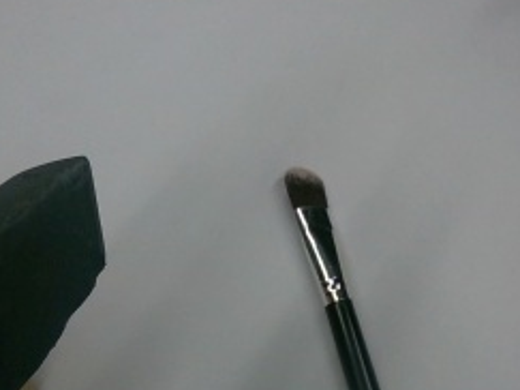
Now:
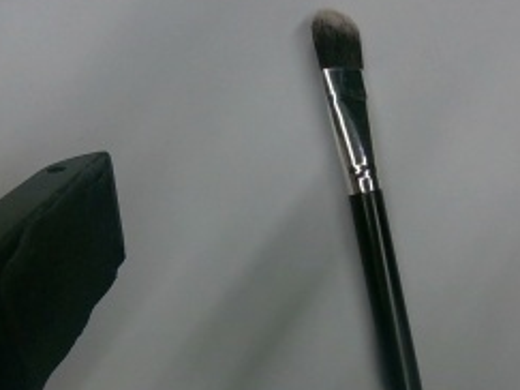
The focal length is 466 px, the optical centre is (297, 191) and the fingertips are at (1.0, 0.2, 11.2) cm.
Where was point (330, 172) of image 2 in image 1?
[308, 292]
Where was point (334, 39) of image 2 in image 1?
[303, 186]
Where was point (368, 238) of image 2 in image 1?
[344, 340]
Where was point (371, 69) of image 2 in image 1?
[335, 210]
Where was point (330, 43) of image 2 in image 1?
[299, 189]
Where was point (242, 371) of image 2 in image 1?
out of view
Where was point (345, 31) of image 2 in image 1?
[311, 181]
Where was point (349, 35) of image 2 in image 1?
[315, 183]
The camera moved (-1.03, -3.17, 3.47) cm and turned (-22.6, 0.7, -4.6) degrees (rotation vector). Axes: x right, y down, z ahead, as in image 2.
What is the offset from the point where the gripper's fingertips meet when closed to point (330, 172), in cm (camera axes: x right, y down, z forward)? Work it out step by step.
In image 1: (308, 292)
Lens distortion: small
With the camera's turn undone = (308, 292) rotated by (22.6, -0.7, 4.6) degrees = (302, 106)
Parallax in y = 106 − 172 = -66 px
Pixels from centre = 106 − 191 = -85 px
Depth = (focal length × move down − pixels from centre × move ahead) / parallax = (466 × (-3.17) − (-85) × 3.47) / (-66) = (-1477.22 − (-294.95)) / (-66) = -1182.27 / (-66) = 17.9 cm
Right of the camera = (x − centre x) × depth / focal length = (330 − 297) × 17.9 / 466 = 1.3 cm
Down from the camera = (y − centre y) × depth / focal length = (172 − 191) × 17.9 / 466 = -0.7 cm
From the fingertips = (right, down, depth) − fingertips = (1.3, -0.7, 17.9) − (1.0, 0.2, 11.2) = (0.3, -0.9, 6.7) cm
If I closed now, would that point be between the fingertips? no
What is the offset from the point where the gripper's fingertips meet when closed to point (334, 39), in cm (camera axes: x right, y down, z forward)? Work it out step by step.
In image 1: (303, 186)
Lens distortion: small
With the camera's turn undone = (303, 186) rotated by (22.6, -0.7, 4.6) degrees = (306, -8)
Parallax in y = -8 − 39 = -47 px
Pixels from centre = -8 − 191 = -199 px
Depth = (focal length × move down − pixels from centre × move ahead) / parallax = (466 × (-3.17) − (-199) × 3.47) / (-47) = (-1477.22 − (-690.53)) / (-47) = -786.69 / (-47) = 16.7 cm
Right of the camera = (x − centre x) × depth / focal length = (334 − 297) × 16.7 / 466 = 1.3 cm
Down from the camera = (y − centre y) × depth / focal length = (39 − 191) × 16.7 / 466 = -5.4 cm
From the fingertips = (right, down, depth) − fingertips = (1.3, -5.4, 16.7) − (1.0, 0.2, 11.2) = (0.3, -5.6, 5.5) cm
If I closed now, would that point be between the fingertips? no
